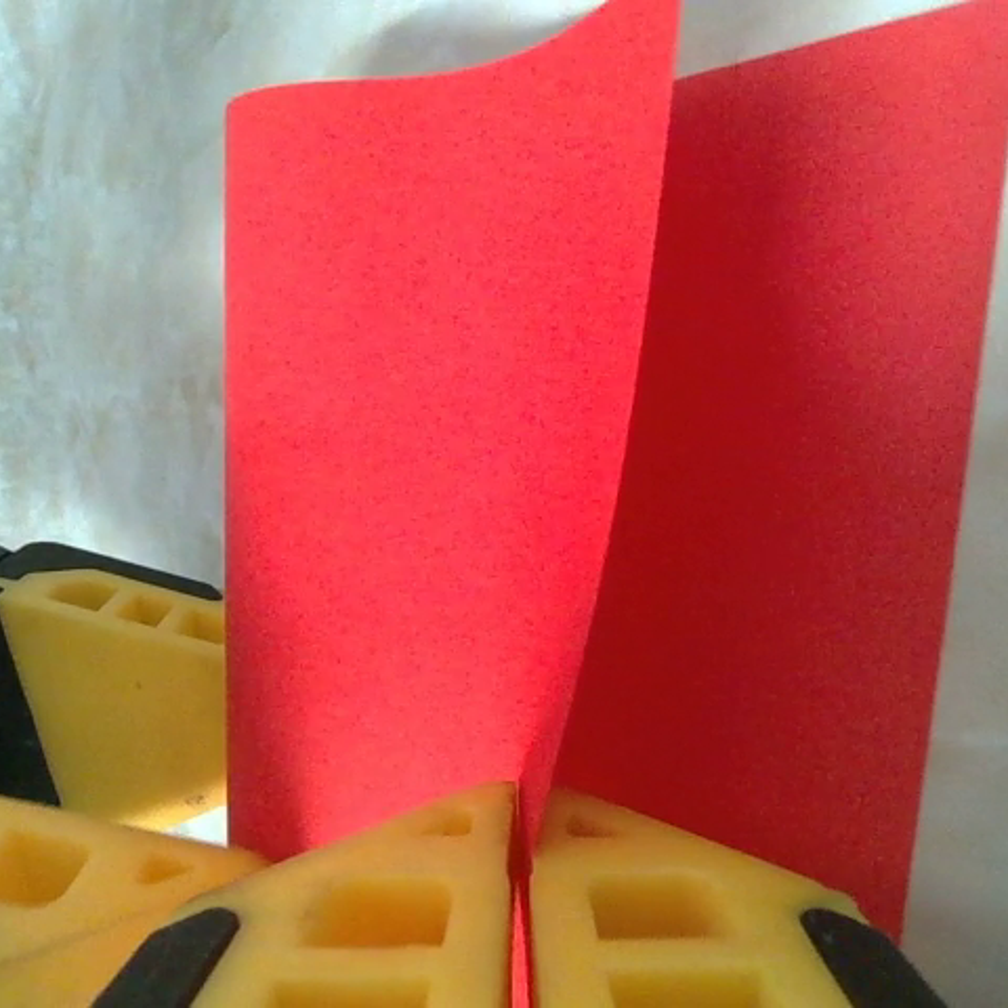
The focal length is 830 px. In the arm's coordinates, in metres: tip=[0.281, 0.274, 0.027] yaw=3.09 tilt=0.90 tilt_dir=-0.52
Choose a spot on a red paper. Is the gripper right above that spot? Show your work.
Red paper: at (752, 708)
Where the gripper would land: (605, 790)
Error right in the picture ≈ 0.019 m
Error up in the picture ≈ 0.015 m
Picture right, in the arm's axes = (cos(yaw), sin(yaw)) = (cos(3.09), sin(3.09)) = (-0.999, 0.052)
Picture up, in the arm's axes = (-sin(yaw), cos(yaw)) = (-0.052, -0.999)
Move = error right × picture right + error up × picture up = 0.019 × (-0.999, 0.052) + 0.015 × (-0.052, -0.999) = (-0.020, -0.014) m
Target = tip + move = (0.281, 0.274) + (-0.020, -0.014) = (0.261, 0.260) m
Length of the move = √((-0.020)² + (-0.014)²) = 0.024 m
Lined up (within 0.02 m)? 0.024 ≥ 0.02, so no
